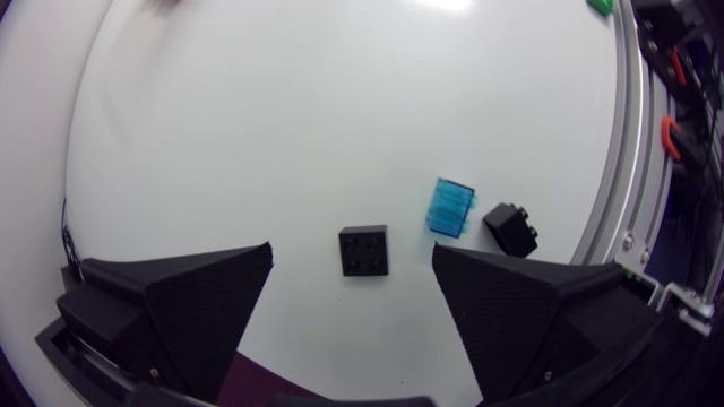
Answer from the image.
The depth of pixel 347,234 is 0.167 metres.
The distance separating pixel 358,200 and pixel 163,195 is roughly 0.215 metres.
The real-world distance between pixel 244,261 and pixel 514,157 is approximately 0.179 metres.
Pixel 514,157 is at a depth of 0.158 metres.
